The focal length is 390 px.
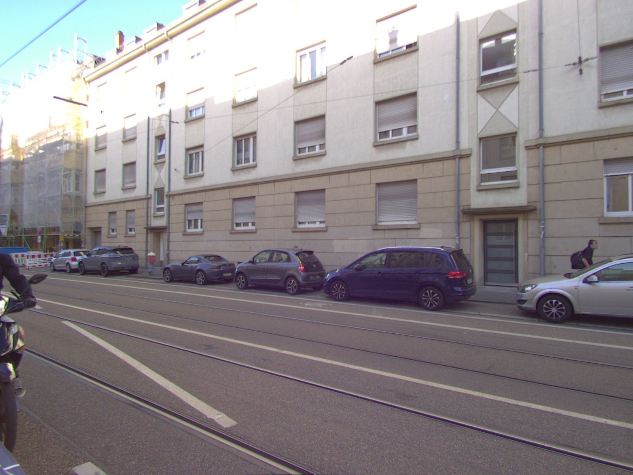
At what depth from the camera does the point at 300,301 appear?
11.5 metres

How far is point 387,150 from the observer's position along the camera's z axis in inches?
614

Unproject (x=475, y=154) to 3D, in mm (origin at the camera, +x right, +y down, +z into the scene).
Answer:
(5392, -2750, 13785)

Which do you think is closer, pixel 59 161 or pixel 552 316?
pixel 552 316

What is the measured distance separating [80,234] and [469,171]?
1121 inches

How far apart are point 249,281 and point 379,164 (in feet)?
22.0

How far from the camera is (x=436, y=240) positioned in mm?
14430

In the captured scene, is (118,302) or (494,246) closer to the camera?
(118,302)

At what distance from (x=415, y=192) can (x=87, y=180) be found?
26.6 meters

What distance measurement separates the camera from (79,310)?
29.6 feet

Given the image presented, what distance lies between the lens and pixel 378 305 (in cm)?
1139

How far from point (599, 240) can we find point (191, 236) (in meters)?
18.6

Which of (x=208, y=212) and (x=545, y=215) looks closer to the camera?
(x=545, y=215)

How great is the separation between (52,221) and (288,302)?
1068 inches

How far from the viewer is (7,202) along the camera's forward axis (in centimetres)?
3538

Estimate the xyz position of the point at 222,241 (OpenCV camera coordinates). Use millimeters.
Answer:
(-5011, 220, 20836)

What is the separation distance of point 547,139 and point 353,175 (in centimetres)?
678

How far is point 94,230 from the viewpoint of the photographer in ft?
98.1

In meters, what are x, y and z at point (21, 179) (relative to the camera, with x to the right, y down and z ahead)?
(-30.00, -5.68, 38.36)

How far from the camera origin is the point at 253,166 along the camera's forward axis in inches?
774

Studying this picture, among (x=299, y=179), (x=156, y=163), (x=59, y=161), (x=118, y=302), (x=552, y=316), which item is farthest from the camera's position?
(x=59, y=161)

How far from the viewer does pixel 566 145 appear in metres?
12.3

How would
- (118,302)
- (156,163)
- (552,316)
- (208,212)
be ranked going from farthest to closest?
1. (156,163)
2. (208,212)
3. (118,302)
4. (552,316)
